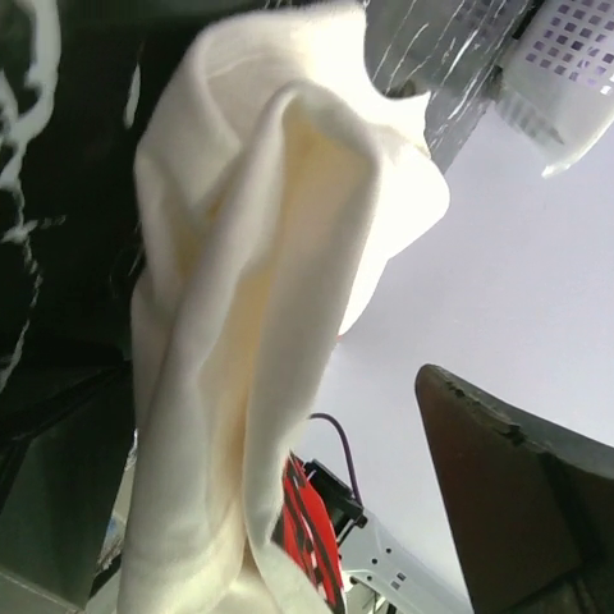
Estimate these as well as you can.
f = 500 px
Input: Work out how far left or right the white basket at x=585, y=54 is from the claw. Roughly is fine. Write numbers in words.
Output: right twenty-five centimetres
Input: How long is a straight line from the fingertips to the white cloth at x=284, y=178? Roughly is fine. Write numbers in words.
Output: seven centimetres
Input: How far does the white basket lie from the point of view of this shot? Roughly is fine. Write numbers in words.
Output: forty-one centimetres
